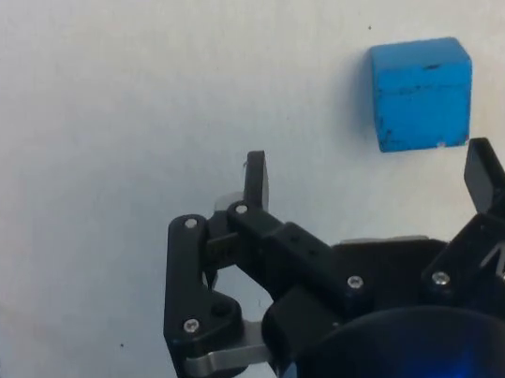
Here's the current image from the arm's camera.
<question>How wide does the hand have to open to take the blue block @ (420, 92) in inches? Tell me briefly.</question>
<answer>roughly 2.0 inches</answer>
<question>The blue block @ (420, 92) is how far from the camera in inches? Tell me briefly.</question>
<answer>About 12.1 inches from the camera.</answer>
